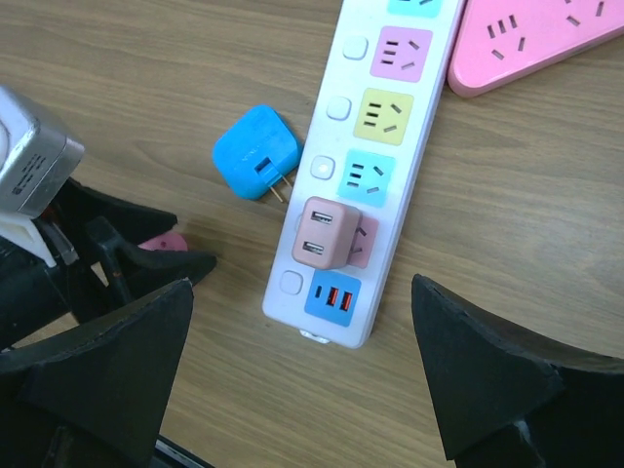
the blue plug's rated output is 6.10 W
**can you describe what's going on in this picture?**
a white power strip with colourful socket panels lies on a wood-look surface, with a small pinkish usb charger sitting on it. a blue plug is next to the strip and part of a pink socket block shows in the top right. dark gripper fingers come in from the bottom, and another black gripper is at the left.

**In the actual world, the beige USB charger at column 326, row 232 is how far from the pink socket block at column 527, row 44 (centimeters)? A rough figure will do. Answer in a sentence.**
Between the beige USB charger at column 326, row 232 and the pink socket block at column 527, row 44, the distance is 16 centimeters.

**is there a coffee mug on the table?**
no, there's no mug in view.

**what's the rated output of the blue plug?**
6.10 W

